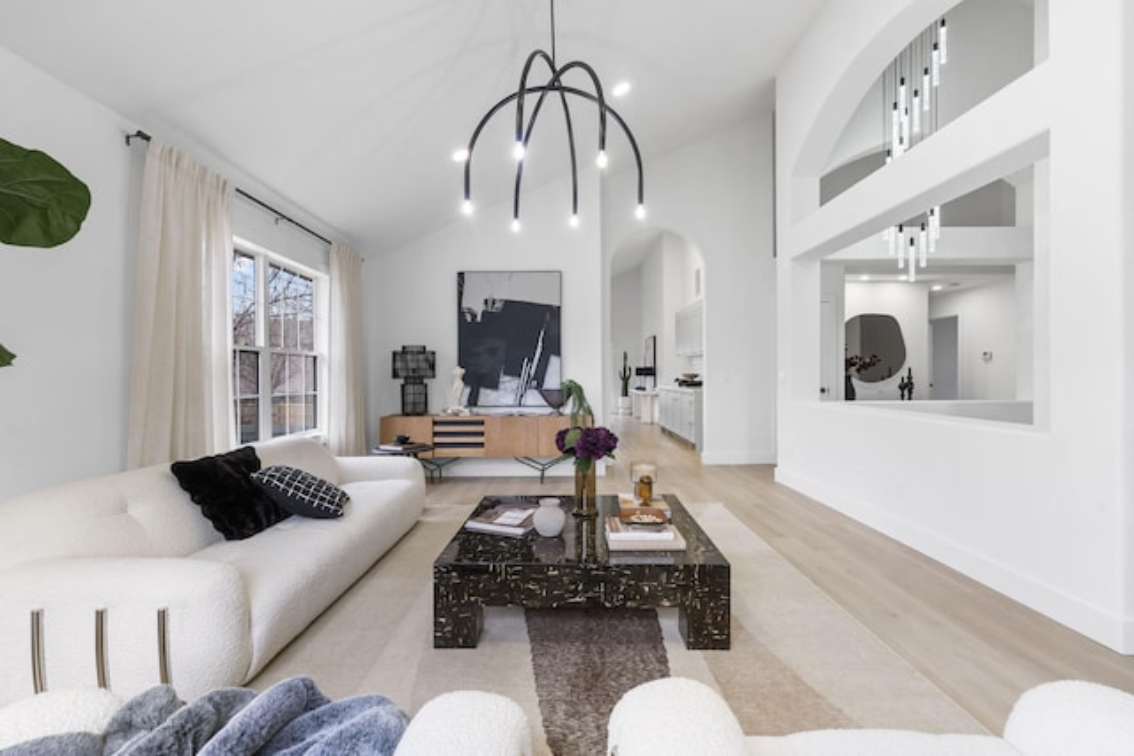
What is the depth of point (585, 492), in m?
2.748
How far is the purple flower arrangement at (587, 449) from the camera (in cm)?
265.6
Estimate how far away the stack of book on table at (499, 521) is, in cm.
257.2
